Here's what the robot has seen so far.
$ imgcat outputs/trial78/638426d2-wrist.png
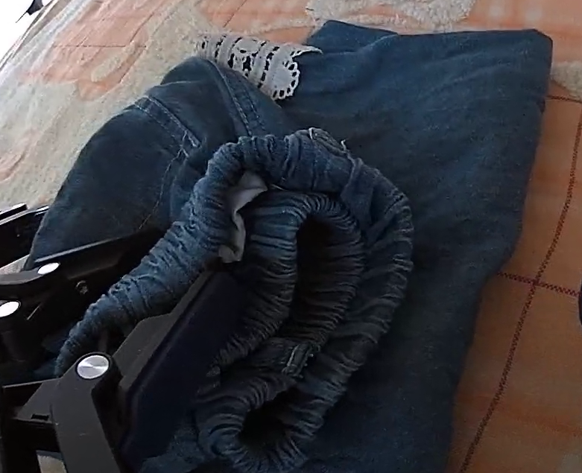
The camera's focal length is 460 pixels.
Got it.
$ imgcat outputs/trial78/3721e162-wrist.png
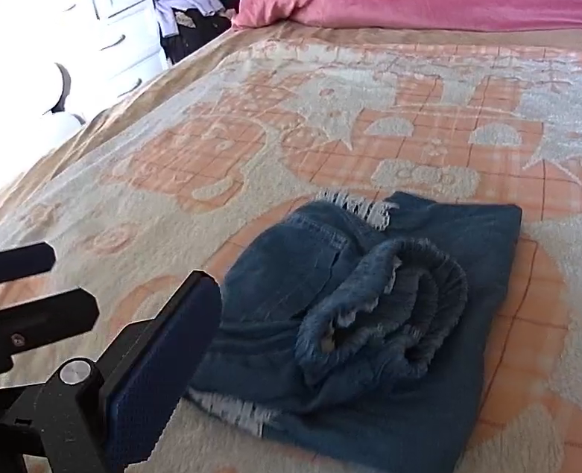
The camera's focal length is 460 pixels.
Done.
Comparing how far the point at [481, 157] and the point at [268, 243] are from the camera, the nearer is the point at [268, 243].
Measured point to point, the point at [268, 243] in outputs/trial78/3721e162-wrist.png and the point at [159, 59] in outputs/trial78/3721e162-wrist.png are 167 centimeters apart.
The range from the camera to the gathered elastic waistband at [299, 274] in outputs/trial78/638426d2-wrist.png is 12 centimeters.
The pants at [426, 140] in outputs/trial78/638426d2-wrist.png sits 14 centimeters from the camera.
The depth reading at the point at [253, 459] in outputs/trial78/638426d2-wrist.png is 11 centimeters.
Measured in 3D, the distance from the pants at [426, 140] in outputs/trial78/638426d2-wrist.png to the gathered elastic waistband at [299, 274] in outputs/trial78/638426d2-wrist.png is 6 centimeters.
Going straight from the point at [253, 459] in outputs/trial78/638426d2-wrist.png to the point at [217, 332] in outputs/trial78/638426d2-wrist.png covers 3 centimeters.
